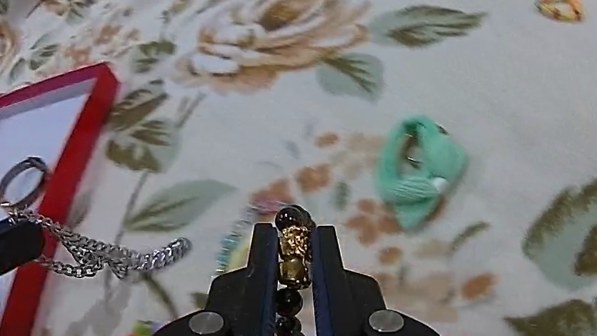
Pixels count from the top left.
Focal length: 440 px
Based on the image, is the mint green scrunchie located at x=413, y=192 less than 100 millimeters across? Yes.
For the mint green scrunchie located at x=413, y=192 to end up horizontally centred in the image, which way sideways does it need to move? Left.
